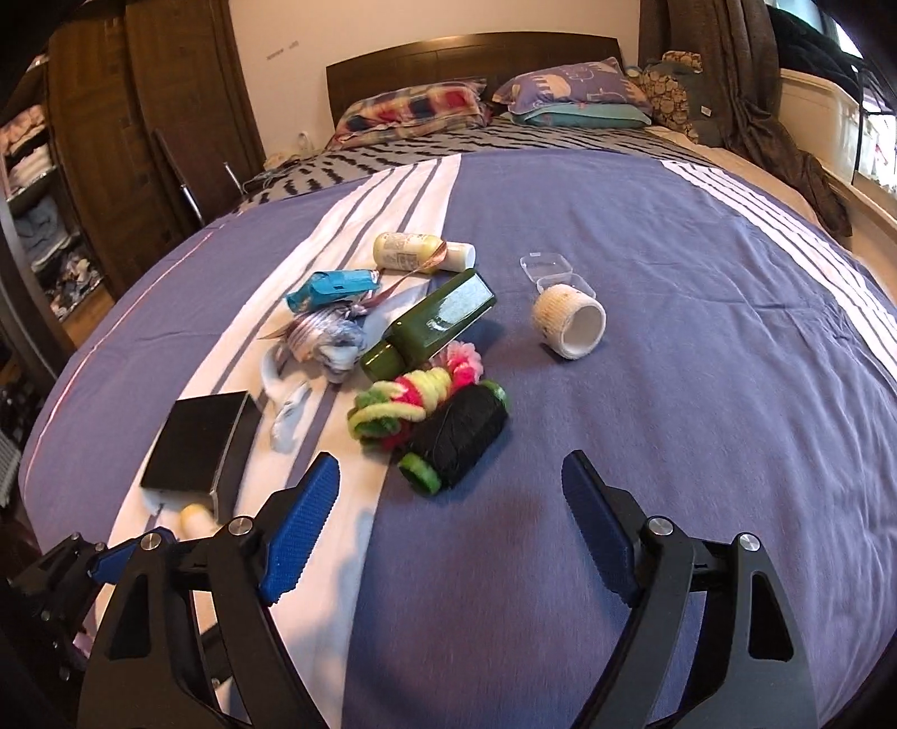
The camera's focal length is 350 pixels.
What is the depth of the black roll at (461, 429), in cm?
14.2
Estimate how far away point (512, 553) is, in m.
0.11
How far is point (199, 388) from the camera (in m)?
0.22
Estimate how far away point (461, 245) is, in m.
0.25
